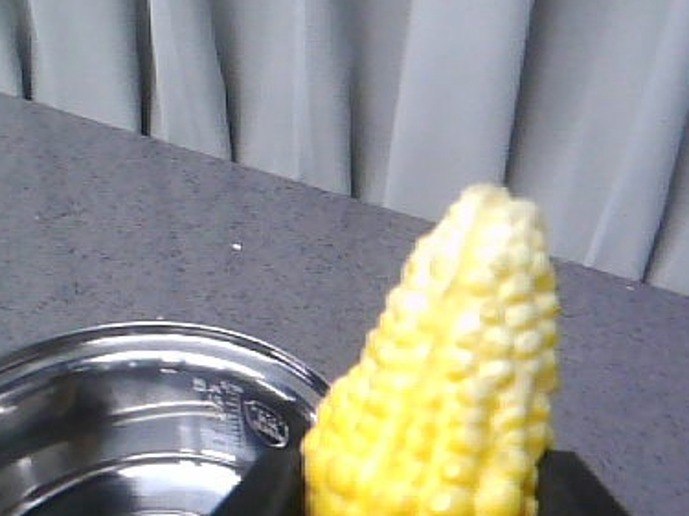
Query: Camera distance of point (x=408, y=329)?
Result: Somewhere near 4.2 inches.
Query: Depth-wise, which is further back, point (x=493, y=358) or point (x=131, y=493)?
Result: Point (x=131, y=493), it's more distant.
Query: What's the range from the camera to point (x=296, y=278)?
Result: The depth is 27.8 inches.
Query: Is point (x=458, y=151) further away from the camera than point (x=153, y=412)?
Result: yes
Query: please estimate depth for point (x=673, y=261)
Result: Around 27.4 inches.
